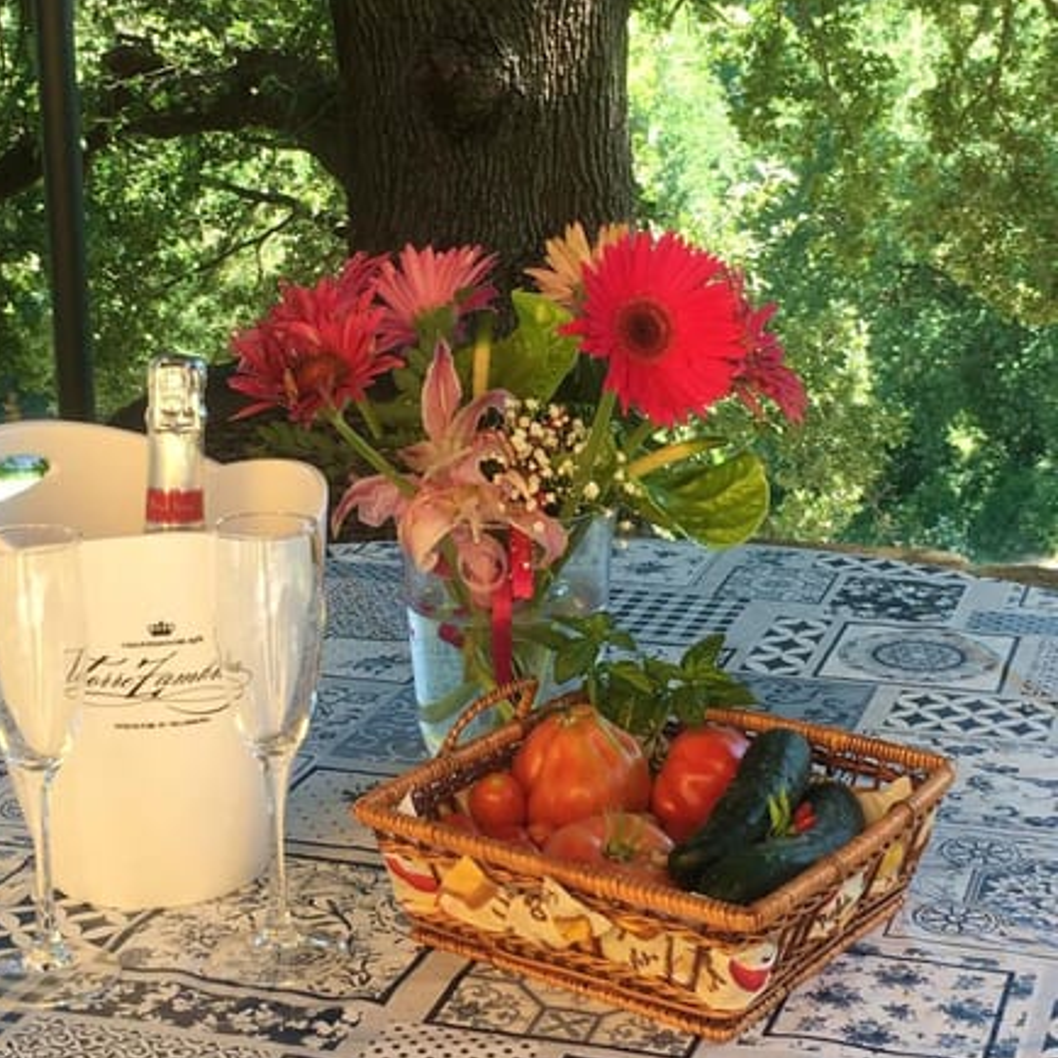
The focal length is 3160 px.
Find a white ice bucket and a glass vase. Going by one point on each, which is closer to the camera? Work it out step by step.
White ice bucket: at (140, 664), depth ≈ 163.0 cm
Glass vase: at (471, 632), depth ≈ 182.8 cm
Comparison: 163.0 < 182.8
Closer: white ice bucket
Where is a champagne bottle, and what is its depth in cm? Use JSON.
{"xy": [176, 444], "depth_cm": 167.0}
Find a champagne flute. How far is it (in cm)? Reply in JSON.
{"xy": [35, 730], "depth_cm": 158.0}
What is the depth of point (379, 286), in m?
1.795
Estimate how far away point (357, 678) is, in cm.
212.2
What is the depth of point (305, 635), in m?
1.606
